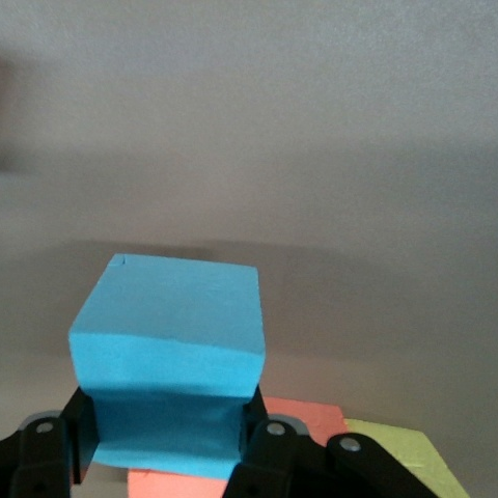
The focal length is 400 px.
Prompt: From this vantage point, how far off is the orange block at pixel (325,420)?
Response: 25.0 cm.

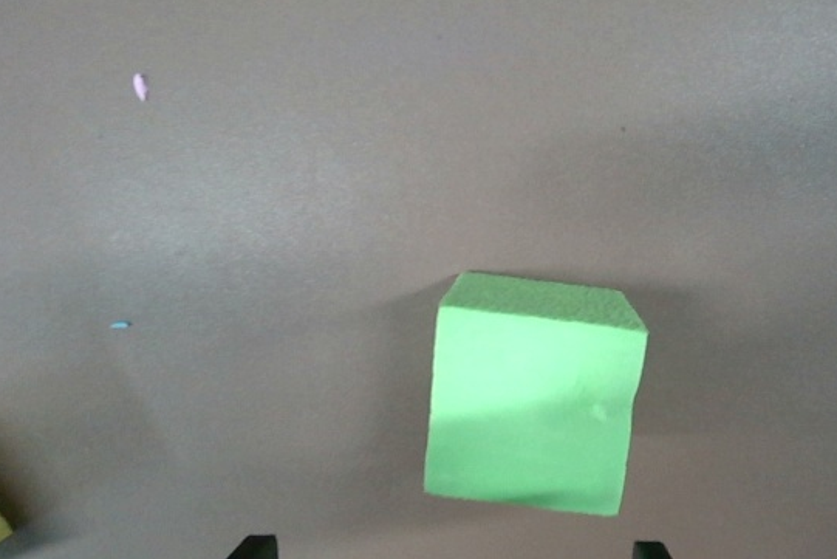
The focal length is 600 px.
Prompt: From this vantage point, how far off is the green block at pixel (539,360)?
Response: 17.3 cm.

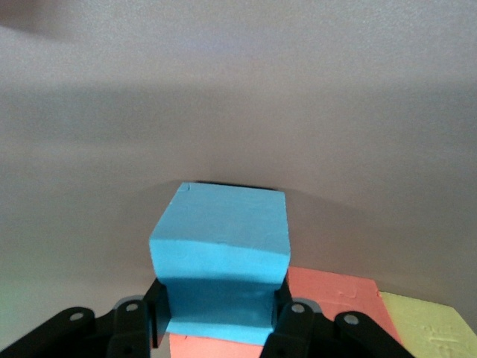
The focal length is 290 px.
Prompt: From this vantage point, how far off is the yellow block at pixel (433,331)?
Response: 18.0 cm.

